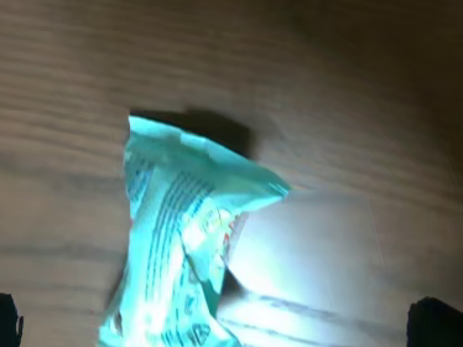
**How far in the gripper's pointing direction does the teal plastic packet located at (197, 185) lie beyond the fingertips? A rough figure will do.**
~8 cm.

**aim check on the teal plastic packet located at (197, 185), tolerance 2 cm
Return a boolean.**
True

